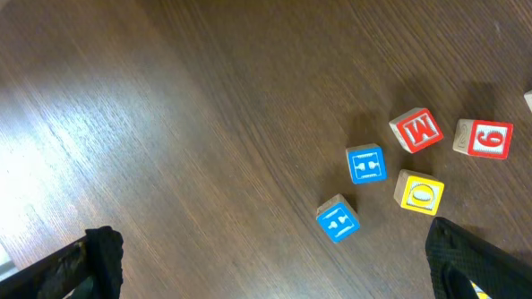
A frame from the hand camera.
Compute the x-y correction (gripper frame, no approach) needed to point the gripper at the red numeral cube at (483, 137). 18.2 centimetres to the right, 3.3 centimetres down
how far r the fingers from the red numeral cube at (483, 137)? 23.5 centimetres
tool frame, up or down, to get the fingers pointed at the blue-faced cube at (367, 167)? down
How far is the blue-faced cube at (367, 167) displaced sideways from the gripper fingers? 9.2 centimetres to the right
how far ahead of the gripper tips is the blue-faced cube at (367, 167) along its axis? 15.4 centimetres
